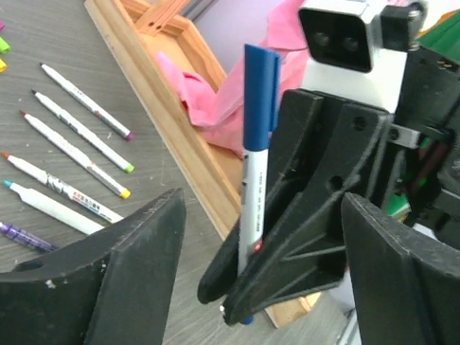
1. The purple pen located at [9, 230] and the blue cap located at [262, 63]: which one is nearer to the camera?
The blue cap, I think.
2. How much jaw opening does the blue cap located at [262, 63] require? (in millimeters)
Something like 13 millimeters.
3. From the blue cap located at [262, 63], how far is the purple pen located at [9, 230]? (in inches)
It's about 10.5 inches.
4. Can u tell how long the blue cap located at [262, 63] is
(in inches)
Estimated 1.6 inches.
